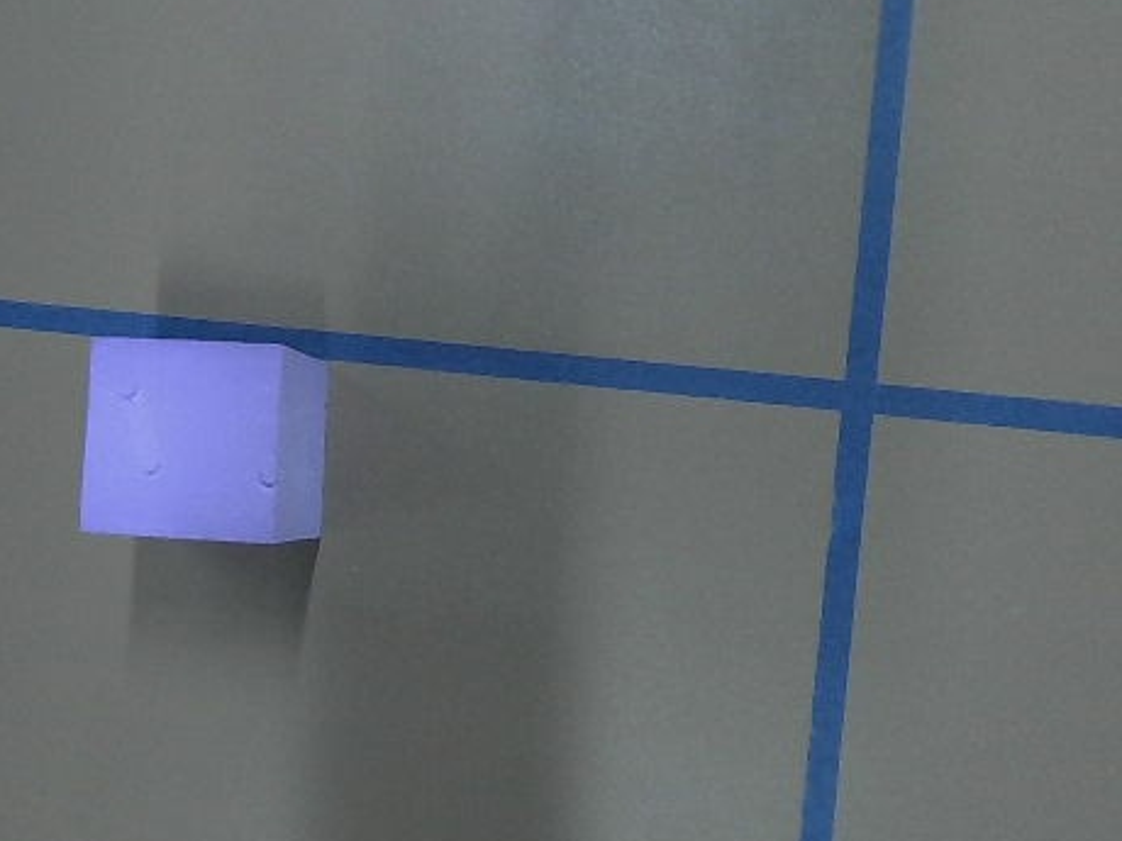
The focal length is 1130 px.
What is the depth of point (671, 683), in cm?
37.6
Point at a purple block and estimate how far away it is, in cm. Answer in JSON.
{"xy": [203, 430], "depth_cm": 34.1}
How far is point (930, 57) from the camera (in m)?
0.375
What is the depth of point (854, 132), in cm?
37.7
